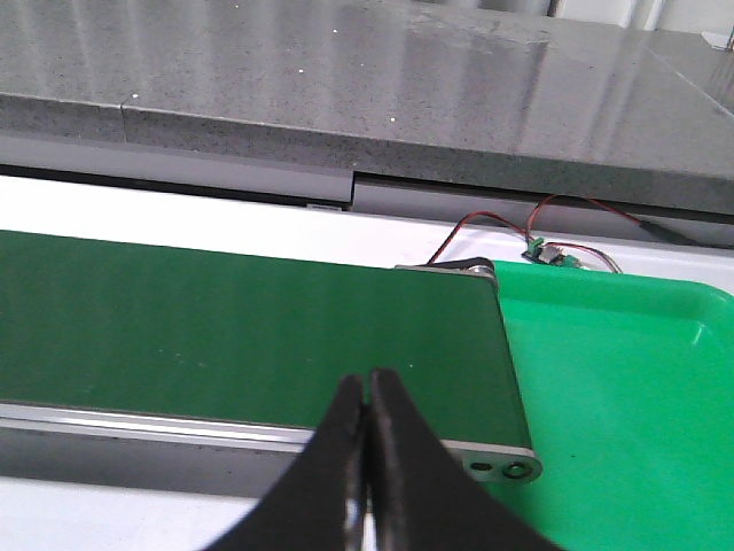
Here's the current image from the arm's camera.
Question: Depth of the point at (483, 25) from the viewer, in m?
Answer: 0.953 m

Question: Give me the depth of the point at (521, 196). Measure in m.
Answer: 0.601 m

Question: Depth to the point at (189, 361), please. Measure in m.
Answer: 0.333 m

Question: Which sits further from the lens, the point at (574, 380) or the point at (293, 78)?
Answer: the point at (293, 78)

